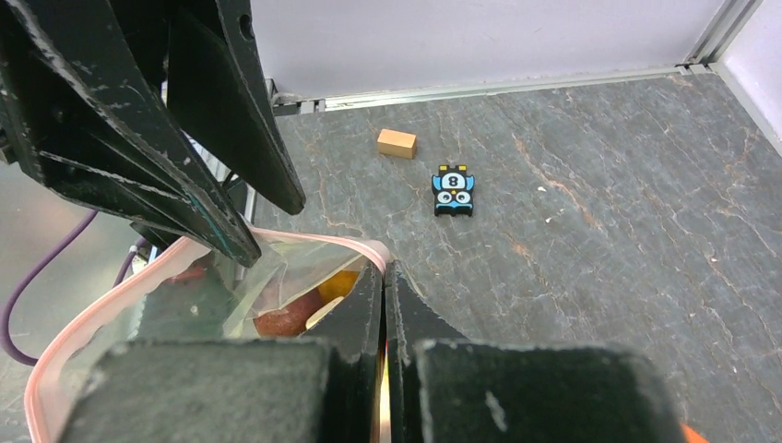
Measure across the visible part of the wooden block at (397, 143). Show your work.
Real span ≈ 5.5 cm
Endpoints: (377, 140), (416, 147)
Apparent span = √((416 − 377)² + (147 − 140)²) = 40 px
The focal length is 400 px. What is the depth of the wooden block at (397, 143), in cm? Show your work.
Distance = focal length × real span / apparent span = 400 × 5.5 / 40 = 55.0 cm
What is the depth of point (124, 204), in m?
0.153
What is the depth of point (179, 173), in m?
0.130
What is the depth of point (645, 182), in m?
0.513
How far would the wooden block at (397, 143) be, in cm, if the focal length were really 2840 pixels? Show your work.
Distance = focal length × real span / apparent span = 2840 × 5.5 / 40 = 390.5 cm
